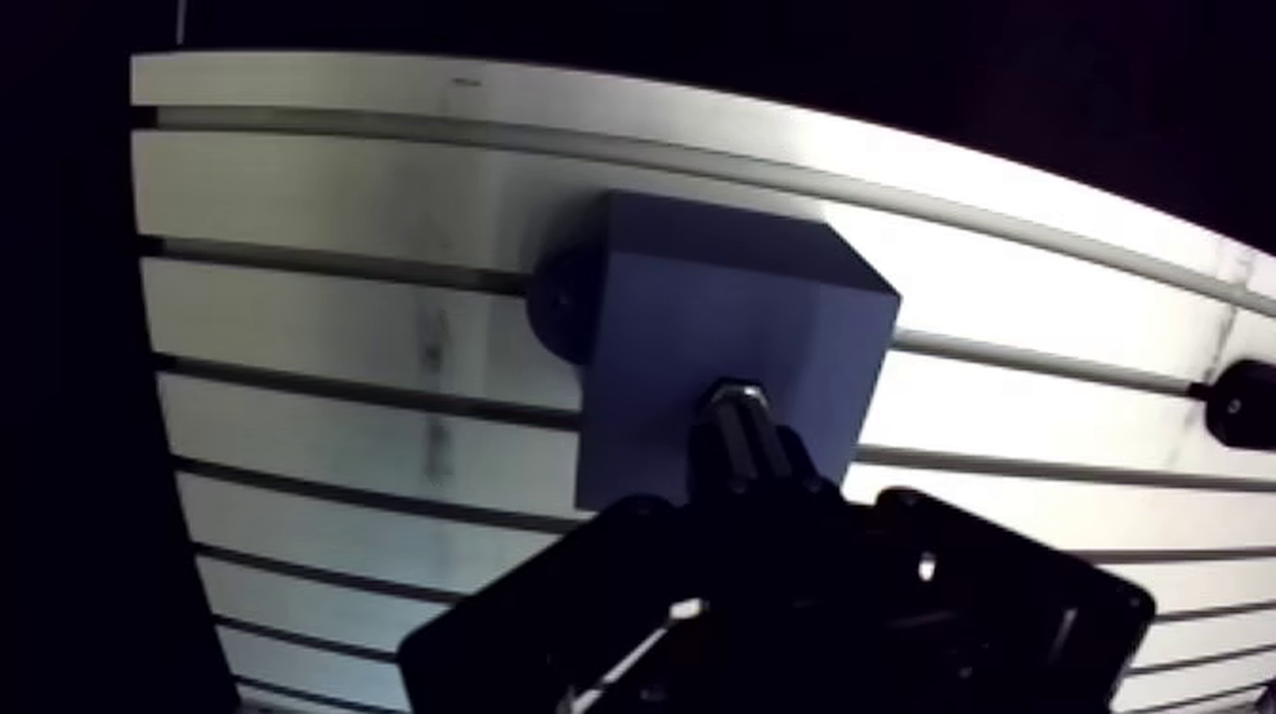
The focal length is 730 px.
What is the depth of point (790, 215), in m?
0.234
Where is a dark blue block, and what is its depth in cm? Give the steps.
Pixel: (747, 299)
Edge pixels: (595, 349), (874, 385)
Apparent size = √((874 - 595)² + (385 - 349)²) = 281 px
Real size ≈ 7.3 cm
Distance = focal length · real size / apparent size = 730 · 7.3 / 281 = 19.0 cm
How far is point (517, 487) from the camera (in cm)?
28.2
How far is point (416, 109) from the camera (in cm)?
21.8
